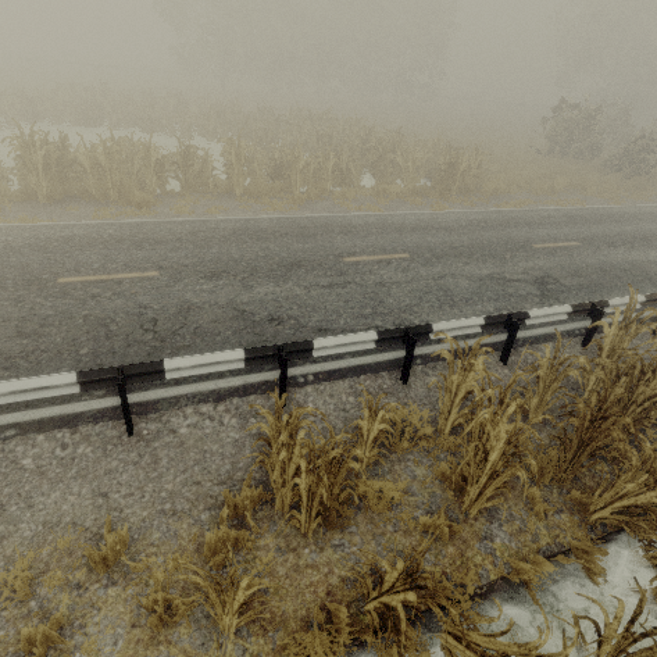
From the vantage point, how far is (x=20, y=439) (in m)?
5.67

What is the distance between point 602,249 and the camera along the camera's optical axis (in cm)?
1269

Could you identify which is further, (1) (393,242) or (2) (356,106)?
(2) (356,106)

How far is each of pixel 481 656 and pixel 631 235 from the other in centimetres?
1464

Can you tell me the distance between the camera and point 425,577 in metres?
3.17

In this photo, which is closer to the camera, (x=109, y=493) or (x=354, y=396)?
(x=109, y=493)

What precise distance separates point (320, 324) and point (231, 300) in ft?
5.88

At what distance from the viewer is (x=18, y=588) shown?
3962 millimetres

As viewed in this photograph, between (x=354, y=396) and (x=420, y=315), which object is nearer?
(x=354, y=396)

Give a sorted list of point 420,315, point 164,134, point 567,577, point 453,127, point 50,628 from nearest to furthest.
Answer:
1. point 50,628
2. point 567,577
3. point 420,315
4. point 164,134
5. point 453,127

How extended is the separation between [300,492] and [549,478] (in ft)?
10.3

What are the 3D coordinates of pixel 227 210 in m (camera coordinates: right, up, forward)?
(-3.10, 3.65, 13.73)

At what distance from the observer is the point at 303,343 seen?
642 centimetres

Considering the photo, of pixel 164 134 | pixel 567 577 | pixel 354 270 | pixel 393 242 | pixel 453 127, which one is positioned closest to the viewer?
pixel 567 577

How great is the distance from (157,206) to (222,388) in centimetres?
903

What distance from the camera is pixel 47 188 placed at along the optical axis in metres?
12.9

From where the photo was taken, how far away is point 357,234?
12.2 m
